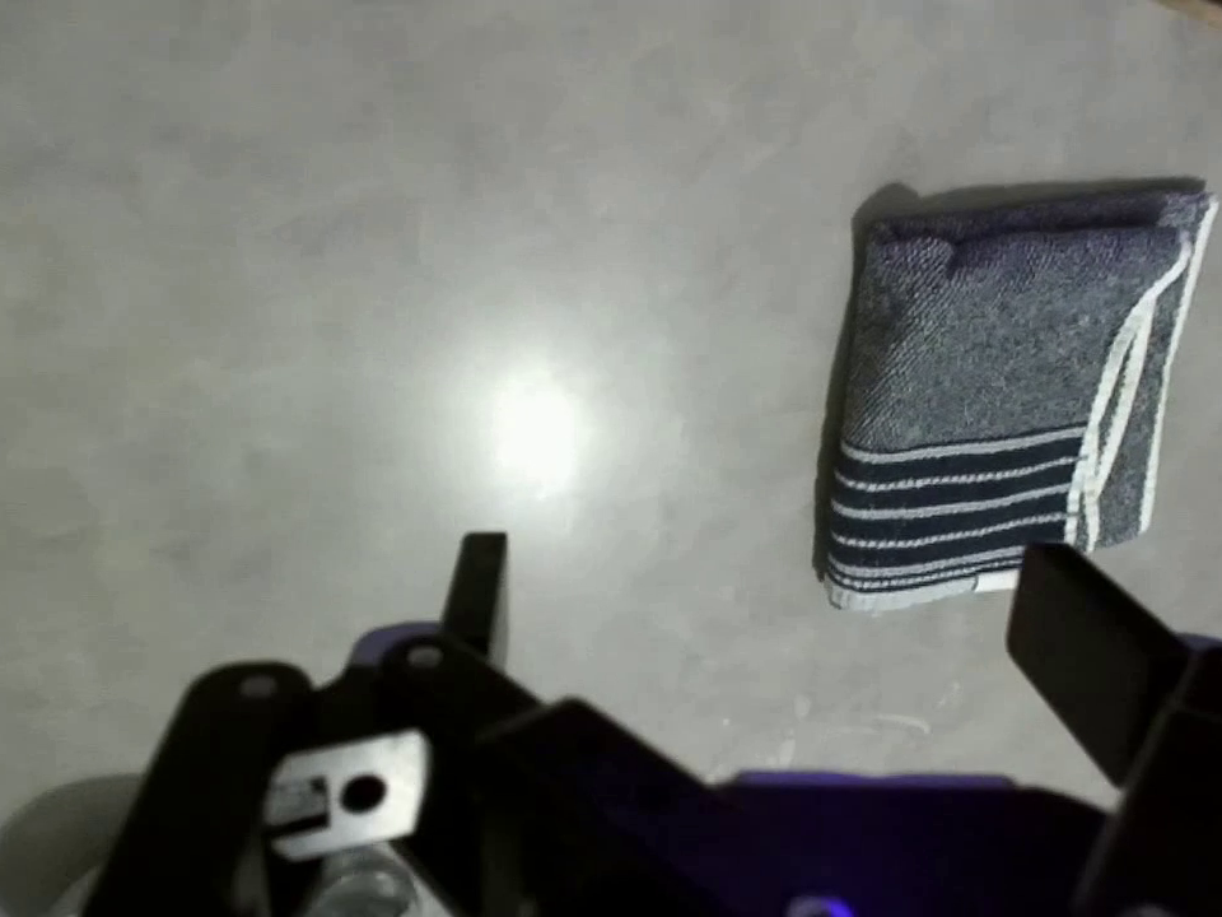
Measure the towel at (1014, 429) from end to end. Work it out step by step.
True size ≈ 24.7 cm
Endpoints: (997, 587), (1040, 202)
Size in the image = sqrt((1040 - 997)^2 + (587 - 202)^2) = 387 px
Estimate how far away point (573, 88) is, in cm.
46.1
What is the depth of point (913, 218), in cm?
52.4
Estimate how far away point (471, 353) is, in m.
0.51
